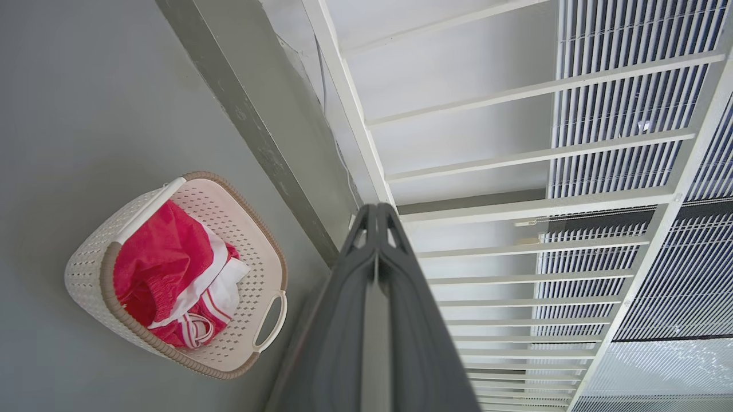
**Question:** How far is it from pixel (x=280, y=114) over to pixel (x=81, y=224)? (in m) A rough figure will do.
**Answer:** 0.47 m or so.

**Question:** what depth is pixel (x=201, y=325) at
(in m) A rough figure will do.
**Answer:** Around 0.46 m.

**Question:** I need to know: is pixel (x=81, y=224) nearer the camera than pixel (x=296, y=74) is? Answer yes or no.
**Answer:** yes

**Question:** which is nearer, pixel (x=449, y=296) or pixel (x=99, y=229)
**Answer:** Looks like pixel (x=99, y=229).

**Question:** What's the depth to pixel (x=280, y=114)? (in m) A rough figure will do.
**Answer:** Its depth is about 0.73 m.

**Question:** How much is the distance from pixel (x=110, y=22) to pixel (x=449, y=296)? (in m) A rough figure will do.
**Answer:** Just about 1.46 m.

